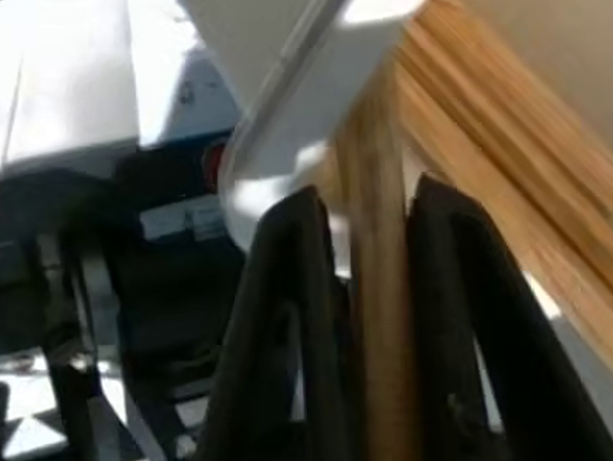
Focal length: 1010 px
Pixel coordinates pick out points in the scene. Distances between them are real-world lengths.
The vector from the spot at (125, 143) to the spot at (169, 30) has a length of 6.7 centimeters.
The scene depth at the spot at (6, 209) is 52.9 centimeters.
Of the spot at (19, 345) and the spot at (169, 30), the more distant from the viewpoint is the spot at (19, 345).
The estimated depth of the spot at (193, 293) from the camera is 65.9 centimeters.
In camera coordinates, the spot at (125, 143) has a depth of 53.4 centimeters.
